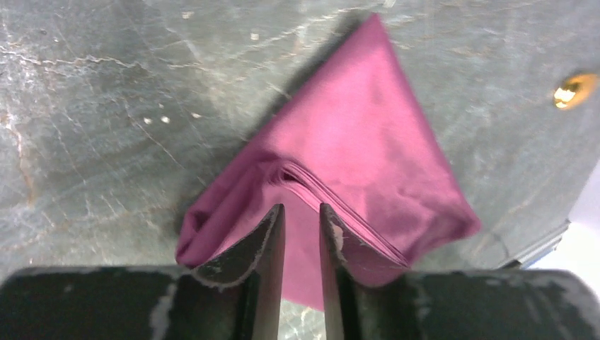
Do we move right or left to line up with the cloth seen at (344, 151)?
Easy: right.

